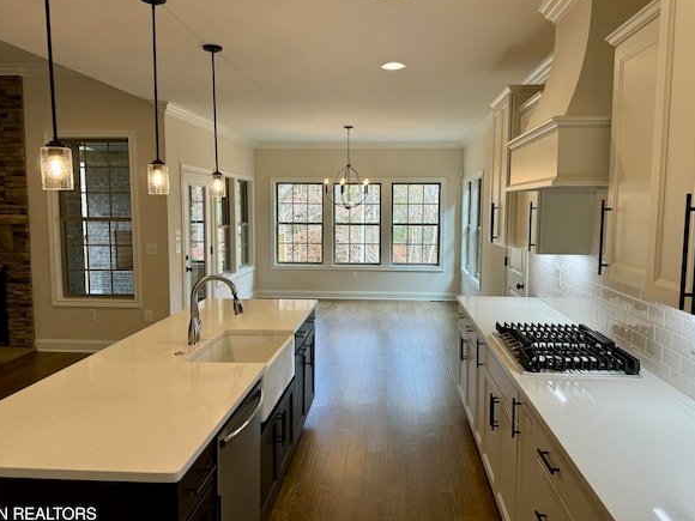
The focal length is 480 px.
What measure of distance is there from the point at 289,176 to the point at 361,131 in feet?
6.72

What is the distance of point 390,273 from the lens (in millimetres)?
8513

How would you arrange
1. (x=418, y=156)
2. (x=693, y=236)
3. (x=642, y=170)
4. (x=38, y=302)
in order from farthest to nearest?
(x=418, y=156), (x=38, y=302), (x=642, y=170), (x=693, y=236)

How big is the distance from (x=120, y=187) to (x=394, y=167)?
4.55 m

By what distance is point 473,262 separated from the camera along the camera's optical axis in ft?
23.6

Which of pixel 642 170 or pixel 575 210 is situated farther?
pixel 575 210

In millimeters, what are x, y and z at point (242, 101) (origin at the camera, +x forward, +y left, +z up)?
(5074, 1101, 1678)

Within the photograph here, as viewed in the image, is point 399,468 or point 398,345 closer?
point 399,468

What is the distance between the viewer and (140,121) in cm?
511

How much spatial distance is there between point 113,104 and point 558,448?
527cm

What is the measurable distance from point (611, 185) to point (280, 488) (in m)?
2.35

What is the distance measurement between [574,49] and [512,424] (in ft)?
5.88

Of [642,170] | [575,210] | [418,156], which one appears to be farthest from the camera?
[418,156]

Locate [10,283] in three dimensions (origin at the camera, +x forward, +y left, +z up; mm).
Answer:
(5340, 3668, -245)

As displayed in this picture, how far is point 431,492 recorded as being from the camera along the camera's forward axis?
9.20 feet

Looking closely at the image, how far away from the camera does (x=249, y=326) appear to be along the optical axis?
295 centimetres

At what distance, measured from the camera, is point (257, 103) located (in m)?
5.18

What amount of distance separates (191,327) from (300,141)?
6.25 m

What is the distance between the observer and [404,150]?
8.27m

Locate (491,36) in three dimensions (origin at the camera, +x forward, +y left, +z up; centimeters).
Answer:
(306, -93, 144)

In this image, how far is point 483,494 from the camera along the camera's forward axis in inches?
109

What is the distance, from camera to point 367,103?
5.09 metres

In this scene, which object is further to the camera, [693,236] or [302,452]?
[302,452]
